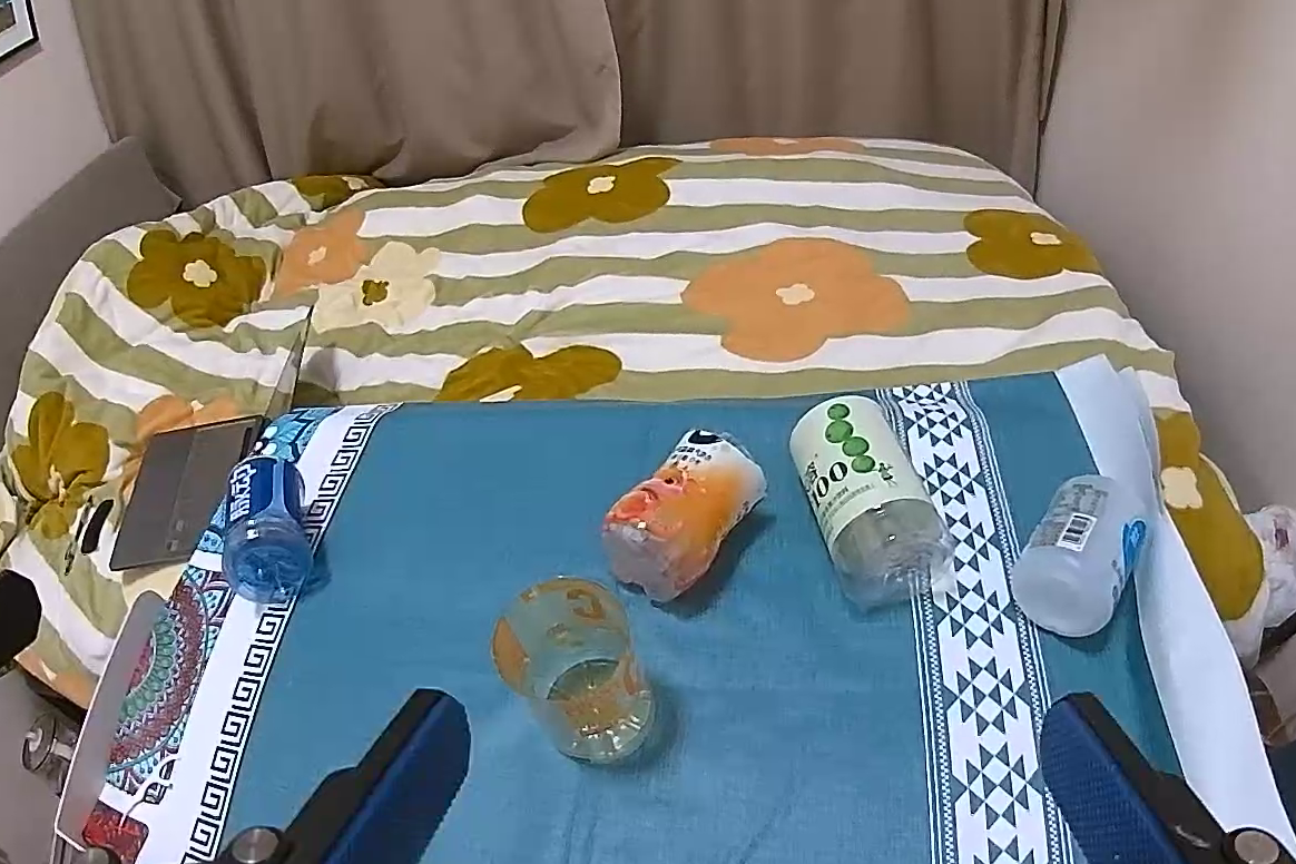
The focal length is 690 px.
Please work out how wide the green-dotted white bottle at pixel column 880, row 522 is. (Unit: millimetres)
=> About 57 millimetres across.
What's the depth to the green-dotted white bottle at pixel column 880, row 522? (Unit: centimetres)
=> It's about 33.6 centimetres away.
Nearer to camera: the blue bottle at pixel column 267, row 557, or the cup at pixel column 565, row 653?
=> The cup is closest.
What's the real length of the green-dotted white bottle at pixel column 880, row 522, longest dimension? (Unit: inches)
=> It measures roughly 4.5 inches.
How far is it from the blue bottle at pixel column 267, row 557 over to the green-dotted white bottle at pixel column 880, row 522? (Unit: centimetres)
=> It comes to 36.5 centimetres.
